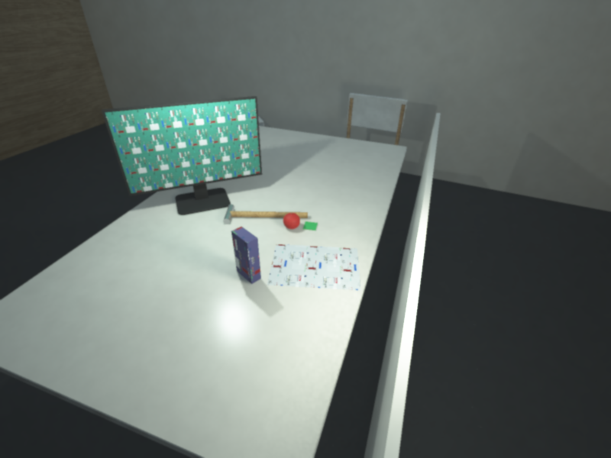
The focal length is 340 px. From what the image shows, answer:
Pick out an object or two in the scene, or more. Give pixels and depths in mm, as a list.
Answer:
- box (247, 254): 1027 mm
- monitor (187, 148): 1342 mm
- hammer (257, 214): 1385 mm

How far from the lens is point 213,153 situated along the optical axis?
1.393 m

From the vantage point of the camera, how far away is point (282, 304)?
1.025 m

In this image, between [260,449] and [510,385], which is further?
[510,385]

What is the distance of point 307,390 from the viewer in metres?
0.811

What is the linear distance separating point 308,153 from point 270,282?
1.039 metres

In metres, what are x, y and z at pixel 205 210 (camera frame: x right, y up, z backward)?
(-0.416, 0.078, -1.430)

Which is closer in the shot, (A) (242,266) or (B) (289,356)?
(B) (289,356)

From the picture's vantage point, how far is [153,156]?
1312 mm

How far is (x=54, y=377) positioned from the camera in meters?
0.828

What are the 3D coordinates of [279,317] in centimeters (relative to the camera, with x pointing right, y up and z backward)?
(-7.3, -25.6, -98.5)

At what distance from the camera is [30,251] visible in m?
2.324

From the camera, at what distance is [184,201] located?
148.0 centimetres

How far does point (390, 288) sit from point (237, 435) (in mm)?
1512

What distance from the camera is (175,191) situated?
1.563m

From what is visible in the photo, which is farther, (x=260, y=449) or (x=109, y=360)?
(x=109, y=360)

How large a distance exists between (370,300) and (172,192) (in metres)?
1.226

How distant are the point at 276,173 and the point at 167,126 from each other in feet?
1.940
